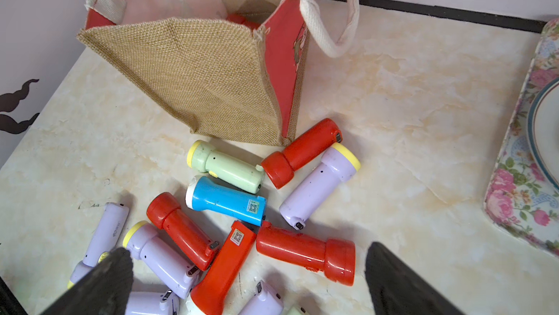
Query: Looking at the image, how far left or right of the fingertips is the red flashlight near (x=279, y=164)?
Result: About 1.6 inches to the right, I think.
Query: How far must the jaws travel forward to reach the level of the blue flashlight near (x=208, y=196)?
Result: Around 8.2 inches forward.
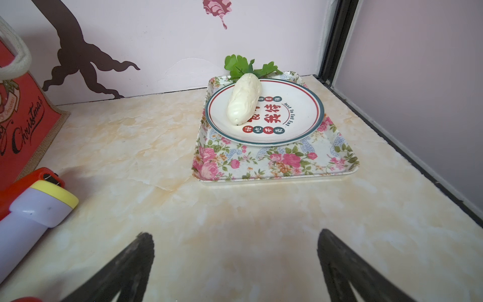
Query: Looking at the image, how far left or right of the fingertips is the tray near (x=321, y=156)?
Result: About 4.8 inches to the right, I think.
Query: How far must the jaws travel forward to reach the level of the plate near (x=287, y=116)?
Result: Around 9.0 inches forward.
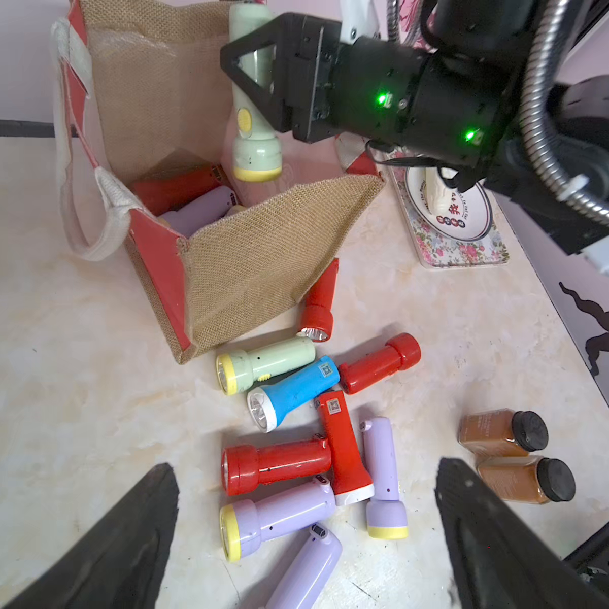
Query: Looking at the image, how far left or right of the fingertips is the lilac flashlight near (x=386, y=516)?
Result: About 3.6 inches to the right, I think.
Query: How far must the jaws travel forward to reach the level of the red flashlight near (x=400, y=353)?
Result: Around 12.7 inches forward.
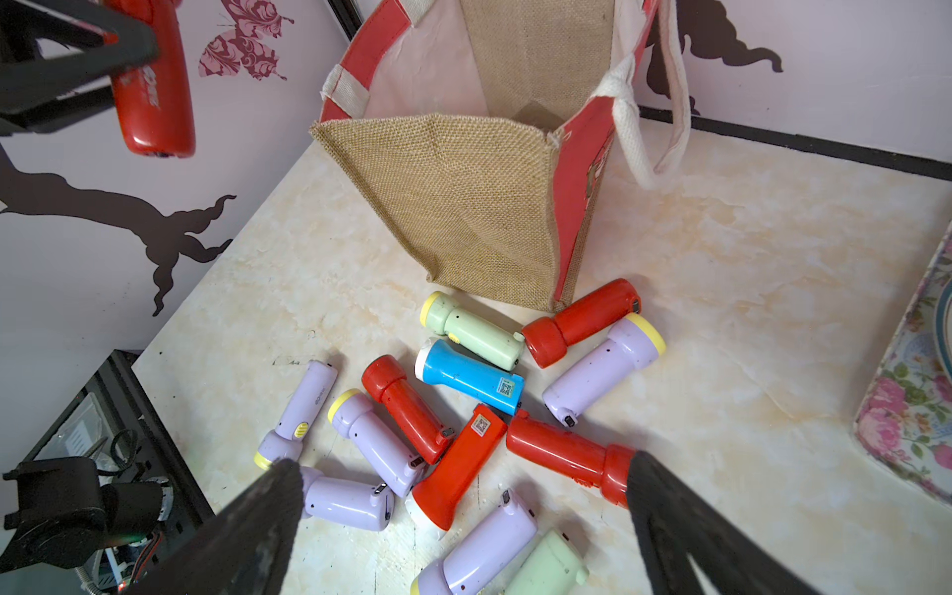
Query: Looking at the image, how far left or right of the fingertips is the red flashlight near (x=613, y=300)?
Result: About 5.9 inches to the right, I think.
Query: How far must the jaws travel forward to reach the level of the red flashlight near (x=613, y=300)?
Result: Around 9.3 inches forward.
